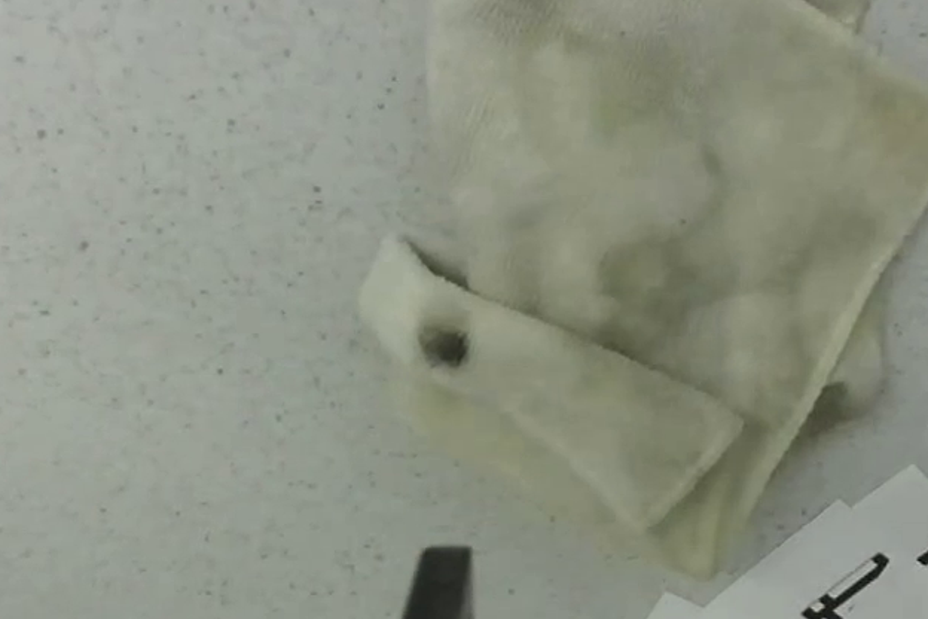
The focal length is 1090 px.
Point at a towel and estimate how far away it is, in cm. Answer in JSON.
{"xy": [695, 159], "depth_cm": 31.6}
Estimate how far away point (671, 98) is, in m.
0.304
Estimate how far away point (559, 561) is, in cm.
41.1
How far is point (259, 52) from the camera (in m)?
0.301
